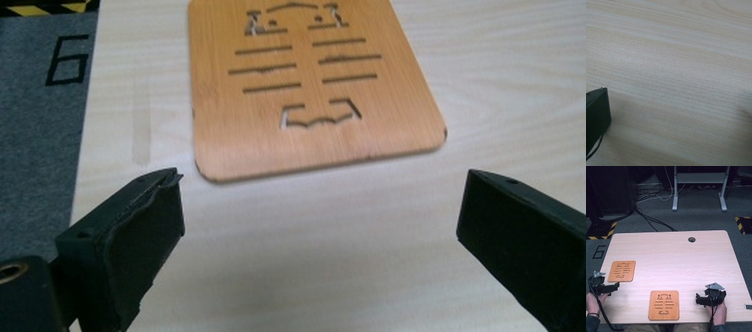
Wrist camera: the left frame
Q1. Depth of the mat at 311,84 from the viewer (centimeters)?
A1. About 18.3 centimeters from the camera.

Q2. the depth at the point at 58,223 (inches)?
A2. Close to 28.8 inches.

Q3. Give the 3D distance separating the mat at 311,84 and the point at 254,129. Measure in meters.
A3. Looks like 0.047 meters.

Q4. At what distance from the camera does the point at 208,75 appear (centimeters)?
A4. 18.2 centimeters from the camera.

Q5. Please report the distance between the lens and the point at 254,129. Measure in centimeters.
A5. Roughly 16.8 centimeters.

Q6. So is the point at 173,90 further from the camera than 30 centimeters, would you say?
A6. no

